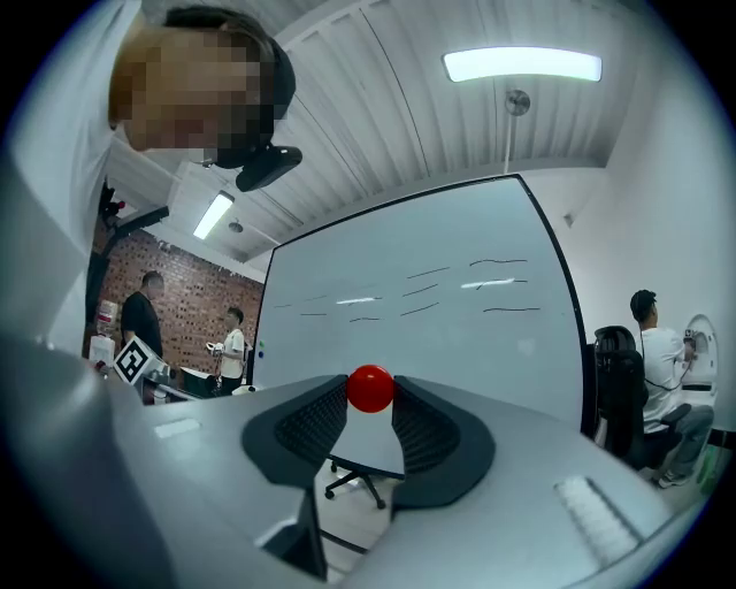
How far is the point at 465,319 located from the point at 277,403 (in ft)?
1.494

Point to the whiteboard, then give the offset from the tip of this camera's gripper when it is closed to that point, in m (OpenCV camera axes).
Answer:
[437,318], offset (0.192, 0.019, 0.340)

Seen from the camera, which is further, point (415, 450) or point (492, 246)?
point (492, 246)

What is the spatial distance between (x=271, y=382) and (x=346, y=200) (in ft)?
7.265

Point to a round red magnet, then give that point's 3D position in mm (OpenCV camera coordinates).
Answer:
(372, 387), at (2, 59, 99)

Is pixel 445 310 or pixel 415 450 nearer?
pixel 415 450

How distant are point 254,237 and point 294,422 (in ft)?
11.551

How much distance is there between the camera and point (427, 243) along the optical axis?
1.744 ft

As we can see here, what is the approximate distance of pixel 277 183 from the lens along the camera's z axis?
1800mm

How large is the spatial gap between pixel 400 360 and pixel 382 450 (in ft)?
0.862

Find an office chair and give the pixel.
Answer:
[352, 476]

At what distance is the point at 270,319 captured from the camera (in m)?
0.754

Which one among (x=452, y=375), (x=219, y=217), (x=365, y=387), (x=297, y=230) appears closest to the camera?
(x=365, y=387)

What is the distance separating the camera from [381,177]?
1.807 meters

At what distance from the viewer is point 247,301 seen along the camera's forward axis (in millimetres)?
3206

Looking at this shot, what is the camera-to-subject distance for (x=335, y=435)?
87 mm

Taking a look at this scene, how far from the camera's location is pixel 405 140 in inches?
53.47

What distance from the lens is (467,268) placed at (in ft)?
1.481

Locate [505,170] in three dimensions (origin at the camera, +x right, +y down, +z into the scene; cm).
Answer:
(137.6, -121.2, 126.7)

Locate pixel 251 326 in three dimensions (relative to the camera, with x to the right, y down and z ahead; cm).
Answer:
(-243.6, 72.7, 317.6)
